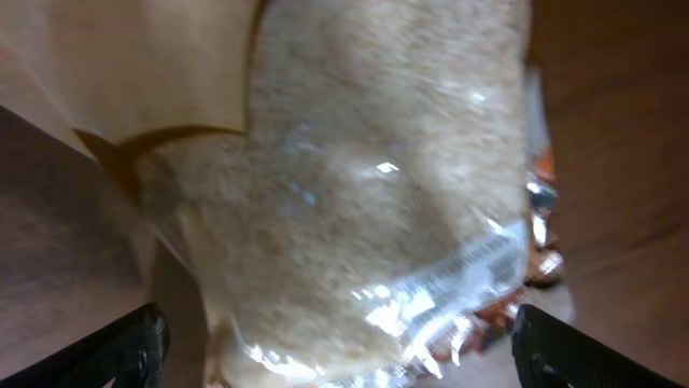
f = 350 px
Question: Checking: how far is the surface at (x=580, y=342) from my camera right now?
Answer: about 0.07 meters

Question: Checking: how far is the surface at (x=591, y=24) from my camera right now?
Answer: about 0.12 meters

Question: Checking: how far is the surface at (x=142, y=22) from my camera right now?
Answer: about 0.07 meters

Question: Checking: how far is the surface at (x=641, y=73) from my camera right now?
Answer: about 0.13 meters

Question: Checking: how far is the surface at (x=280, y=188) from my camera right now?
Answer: about 0.09 meters

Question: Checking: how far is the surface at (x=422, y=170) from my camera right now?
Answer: about 0.10 meters

